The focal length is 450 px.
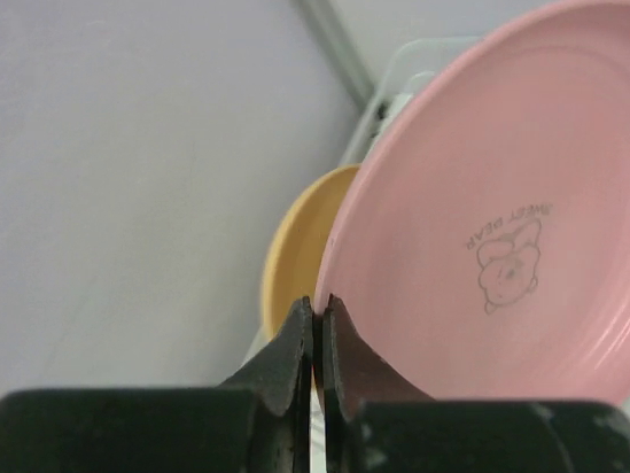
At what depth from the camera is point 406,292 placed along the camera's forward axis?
169 mm

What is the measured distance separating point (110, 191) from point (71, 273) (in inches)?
2.95

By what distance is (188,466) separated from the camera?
3.1cm

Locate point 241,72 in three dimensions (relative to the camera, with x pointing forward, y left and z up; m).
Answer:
(0.452, 0.073, 0.162)

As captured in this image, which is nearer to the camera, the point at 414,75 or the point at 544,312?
the point at 544,312

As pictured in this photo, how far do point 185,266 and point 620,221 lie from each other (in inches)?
14.62

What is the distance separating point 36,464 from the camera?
31mm

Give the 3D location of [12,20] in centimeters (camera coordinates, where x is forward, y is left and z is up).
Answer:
(30.5, 20.1, 14.3)

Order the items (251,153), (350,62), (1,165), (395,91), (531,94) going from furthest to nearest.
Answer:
(395,91) → (350,62) → (251,153) → (1,165) → (531,94)

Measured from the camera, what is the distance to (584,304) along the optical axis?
0.690 ft

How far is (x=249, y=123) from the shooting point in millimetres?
473

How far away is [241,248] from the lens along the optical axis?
0.504 m

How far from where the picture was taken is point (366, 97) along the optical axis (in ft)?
1.993

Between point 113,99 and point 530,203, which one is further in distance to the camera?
point 113,99

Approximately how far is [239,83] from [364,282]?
1.159 ft

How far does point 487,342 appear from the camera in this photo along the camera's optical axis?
7.79 inches

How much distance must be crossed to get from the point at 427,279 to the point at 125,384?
1.200 ft
